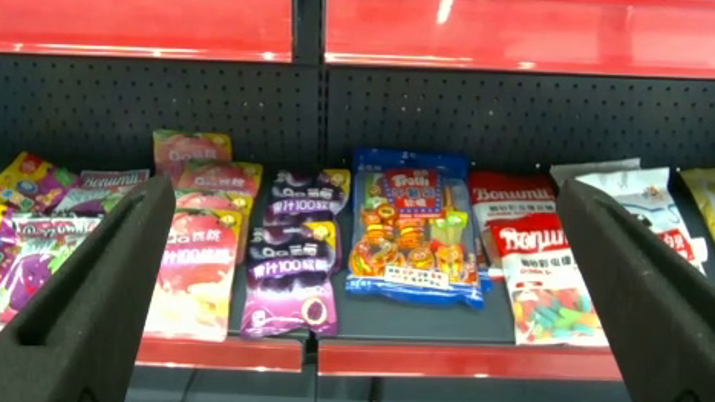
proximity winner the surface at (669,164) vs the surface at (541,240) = surface at (541,240)
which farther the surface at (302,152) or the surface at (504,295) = surface at (302,152)
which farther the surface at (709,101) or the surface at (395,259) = surface at (709,101)
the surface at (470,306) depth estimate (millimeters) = 589
